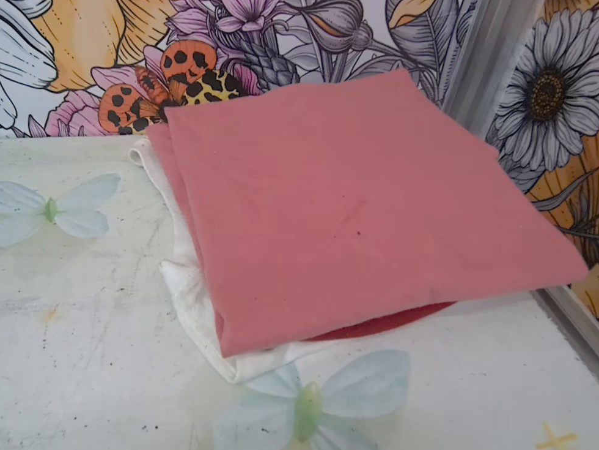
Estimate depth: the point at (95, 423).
183 mm

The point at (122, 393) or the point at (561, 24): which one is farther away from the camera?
the point at (561, 24)

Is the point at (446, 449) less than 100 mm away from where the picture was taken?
no

